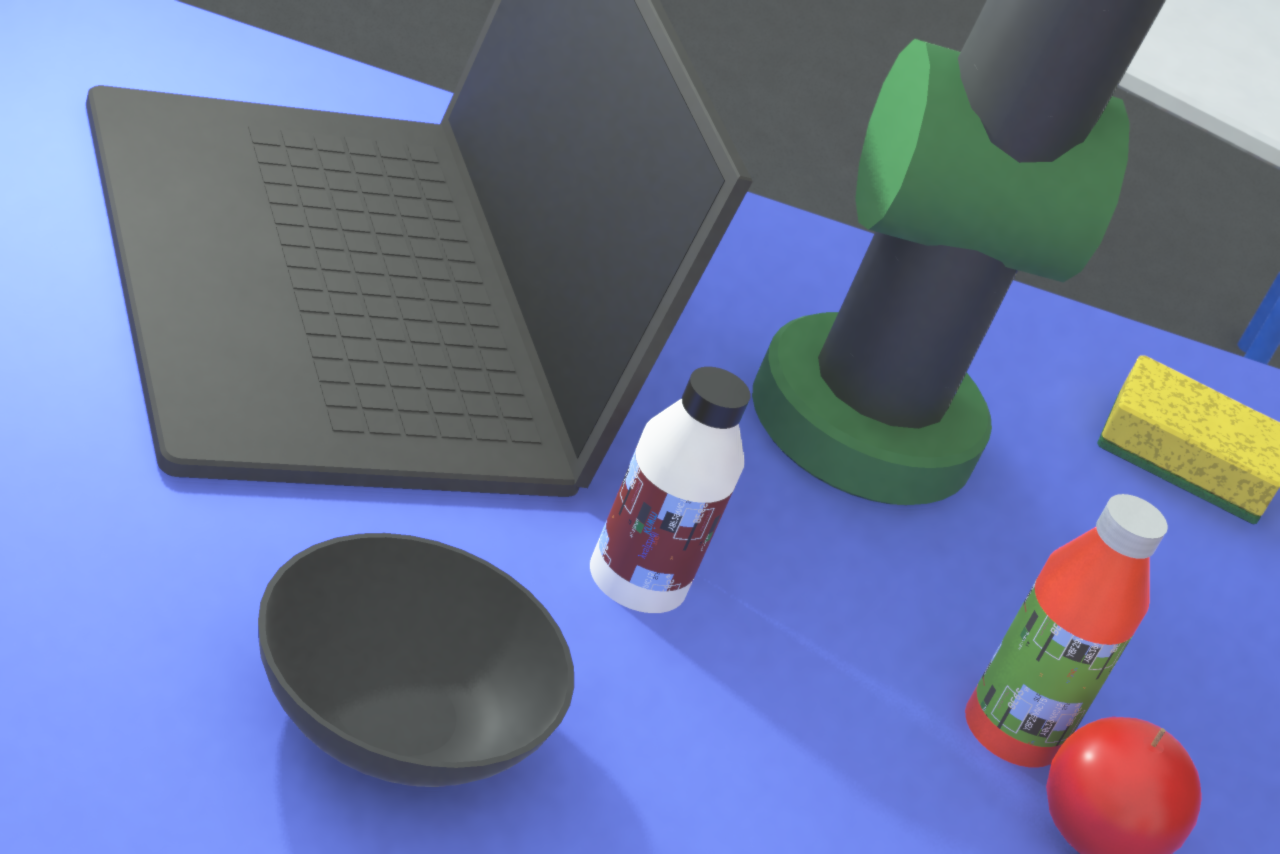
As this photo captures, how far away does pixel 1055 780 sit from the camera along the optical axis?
116.0 centimetres

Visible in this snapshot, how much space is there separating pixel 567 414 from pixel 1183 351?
489 mm

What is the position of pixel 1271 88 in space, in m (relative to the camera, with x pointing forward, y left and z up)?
(2.906, -0.742, 0.398)

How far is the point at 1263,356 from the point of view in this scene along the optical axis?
2.930 m

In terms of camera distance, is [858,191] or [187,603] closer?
[187,603]

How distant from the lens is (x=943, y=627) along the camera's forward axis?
4.192 ft

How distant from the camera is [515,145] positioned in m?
1.377

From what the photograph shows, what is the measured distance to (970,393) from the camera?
1.391 meters

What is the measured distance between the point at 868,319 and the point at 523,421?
194mm

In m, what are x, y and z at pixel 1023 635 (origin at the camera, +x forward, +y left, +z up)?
(1.183, -0.183, -0.100)

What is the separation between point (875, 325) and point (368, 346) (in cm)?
26.8

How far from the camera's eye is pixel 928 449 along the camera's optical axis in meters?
1.335

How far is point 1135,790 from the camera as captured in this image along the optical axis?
1.135 m

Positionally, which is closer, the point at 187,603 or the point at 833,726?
the point at 187,603

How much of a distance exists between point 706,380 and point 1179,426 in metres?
0.397

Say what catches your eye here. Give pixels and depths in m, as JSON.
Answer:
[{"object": "laptop", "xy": [421, 260], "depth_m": 1.360}]

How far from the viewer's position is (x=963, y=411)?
54.11 inches

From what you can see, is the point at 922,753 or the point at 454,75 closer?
the point at 922,753
